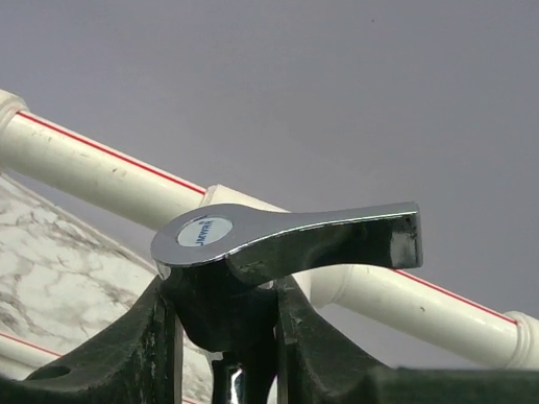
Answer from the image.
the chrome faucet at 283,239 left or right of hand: right
